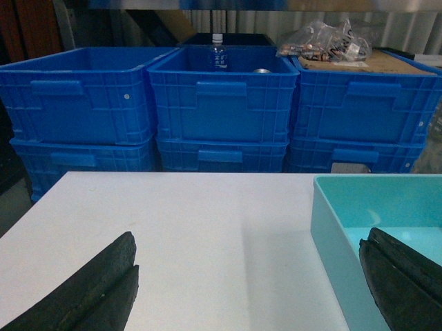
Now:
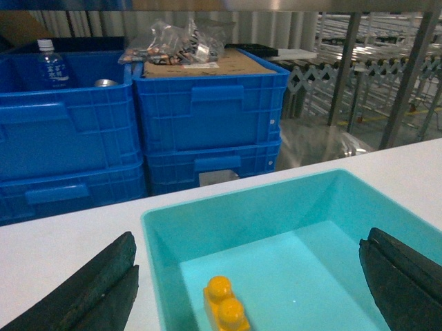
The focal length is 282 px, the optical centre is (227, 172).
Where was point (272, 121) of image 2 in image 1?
[421, 123]
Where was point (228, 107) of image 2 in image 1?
[378, 104]
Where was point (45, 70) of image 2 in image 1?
[213, 58]
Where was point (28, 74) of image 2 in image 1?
[196, 60]
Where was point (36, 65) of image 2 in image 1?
[206, 53]
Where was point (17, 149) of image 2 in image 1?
[202, 116]
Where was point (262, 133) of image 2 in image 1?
[407, 133]
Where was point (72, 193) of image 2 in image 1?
[230, 158]
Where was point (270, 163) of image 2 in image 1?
[407, 165]
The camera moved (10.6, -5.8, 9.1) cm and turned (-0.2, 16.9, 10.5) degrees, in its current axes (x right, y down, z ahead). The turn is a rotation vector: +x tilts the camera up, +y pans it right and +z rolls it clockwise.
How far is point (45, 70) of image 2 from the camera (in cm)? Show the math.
In image 1: (213, 58)
Lens distortion: small
Corrected for the turn = (213, 58) rotated by (0.2, -16.9, -10.5) degrees = (103, 61)
Shift in x = 103 - 45 = 58 px
Pixels from centre = 103 - 227 = -124 px
Depth = (focal length * move right - pixels from centre * move ahead) / shift = (282 * 10.6 - (-124) * 9.1) / 58 = (2989.2 - (-1128.4)) / 58 = 4117.6 / 58 = 71.0 cm
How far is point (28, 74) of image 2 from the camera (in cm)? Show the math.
In image 1: (196, 60)
Lens distortion: small
Corrected for the turn = (196, 60) rotated by (0.2, -16.9, -10.5) degrees = (84, 65)
Shift in x = 84 - 28 = 56 px
Pixels from centre = 84 - 227 = -143 px
Depth = (focal length * move right - pixels from centre * move ahead) / shift = (282 * 10.6 - (-143) * 9.1) / 56 = (2989.2 - (-1301.3)) / 56 = 4290.5 / 56 = 76.6 cm
